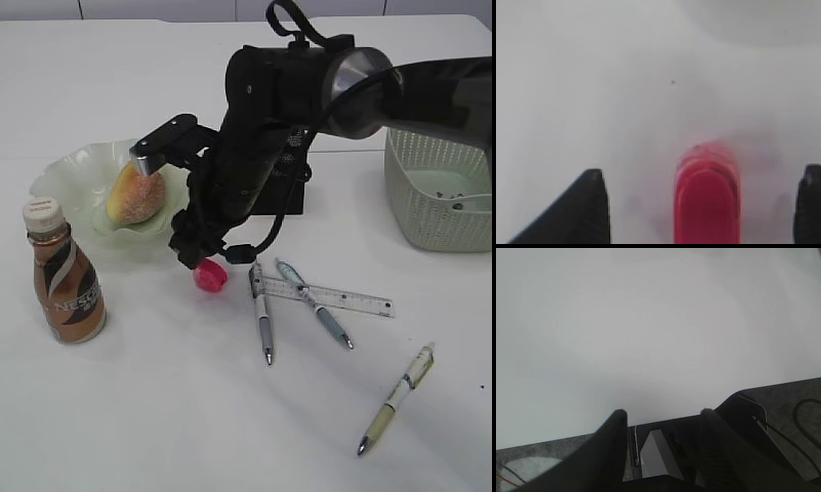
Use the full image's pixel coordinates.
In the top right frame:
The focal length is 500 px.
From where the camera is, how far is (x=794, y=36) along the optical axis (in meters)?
0.168

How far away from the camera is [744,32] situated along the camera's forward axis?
6.68 inches

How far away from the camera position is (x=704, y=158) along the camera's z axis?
0.146 meters

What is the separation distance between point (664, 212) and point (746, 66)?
0.190 feet

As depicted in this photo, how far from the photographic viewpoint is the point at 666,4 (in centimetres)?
17.3

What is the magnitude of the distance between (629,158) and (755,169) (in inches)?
1.72

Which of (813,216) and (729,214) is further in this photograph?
(729,214)

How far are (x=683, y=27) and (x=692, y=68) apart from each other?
0.59 inches

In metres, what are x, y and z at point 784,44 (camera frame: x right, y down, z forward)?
(0.044, -0.027, 0.168)

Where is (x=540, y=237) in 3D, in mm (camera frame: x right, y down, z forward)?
(-20, 20, 91)

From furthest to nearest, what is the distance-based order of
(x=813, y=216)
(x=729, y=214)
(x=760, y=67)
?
(x=760, y=67)
(x=729, y=214)
(x=813, y=216)

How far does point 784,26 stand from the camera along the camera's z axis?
0.168m

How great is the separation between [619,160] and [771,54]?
6.4cm

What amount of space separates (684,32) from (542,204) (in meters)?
0.078

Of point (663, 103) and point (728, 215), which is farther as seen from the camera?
point (663, 103)

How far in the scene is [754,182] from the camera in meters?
0.172

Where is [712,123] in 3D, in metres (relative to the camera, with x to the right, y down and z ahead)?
(0.019, 0.001, 0.173)

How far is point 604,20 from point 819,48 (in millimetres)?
76

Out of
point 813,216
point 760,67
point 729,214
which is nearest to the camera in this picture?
point 813,216

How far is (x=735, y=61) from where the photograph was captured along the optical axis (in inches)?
6.72

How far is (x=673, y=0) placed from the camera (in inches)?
6.78

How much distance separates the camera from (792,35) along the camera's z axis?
168 mm

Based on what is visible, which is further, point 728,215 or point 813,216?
point 728,215
